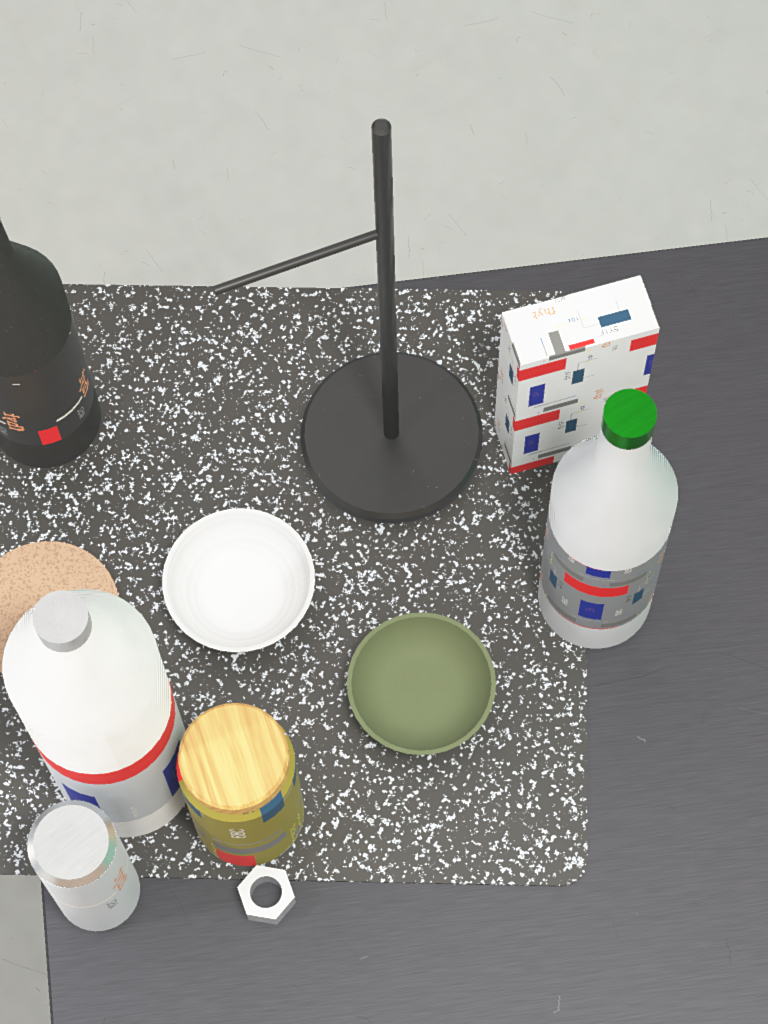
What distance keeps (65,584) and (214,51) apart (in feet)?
4.125

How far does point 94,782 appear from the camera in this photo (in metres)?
1.421

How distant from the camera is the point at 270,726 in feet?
4.685

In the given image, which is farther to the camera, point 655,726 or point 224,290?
point 655,726

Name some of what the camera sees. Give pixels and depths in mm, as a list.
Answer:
- jar (241, 784): 1415 mm
- bowl (421, 683): 1579 mm

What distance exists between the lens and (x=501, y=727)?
61.85 inches

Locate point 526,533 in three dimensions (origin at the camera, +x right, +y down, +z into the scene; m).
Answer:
(0.097, 0.015, 1.621)

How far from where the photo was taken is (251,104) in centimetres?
269.9

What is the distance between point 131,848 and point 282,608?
0.188m

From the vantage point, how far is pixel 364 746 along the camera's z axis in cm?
156.8

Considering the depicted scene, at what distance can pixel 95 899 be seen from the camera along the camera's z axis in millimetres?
1443

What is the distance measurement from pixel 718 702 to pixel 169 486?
1.314 ft

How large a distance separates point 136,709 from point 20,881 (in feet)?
3.586

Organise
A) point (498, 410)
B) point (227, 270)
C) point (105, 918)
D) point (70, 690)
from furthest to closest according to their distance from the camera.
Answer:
point (227, 270), point (498, 410), point (105, 918), point (70, 690)

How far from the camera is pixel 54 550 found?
1618 mm

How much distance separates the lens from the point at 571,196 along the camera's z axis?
2.649 metres

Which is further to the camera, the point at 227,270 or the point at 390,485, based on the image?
the point at 227,270

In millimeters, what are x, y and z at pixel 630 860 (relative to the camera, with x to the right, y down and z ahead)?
(159, 225, 1539)
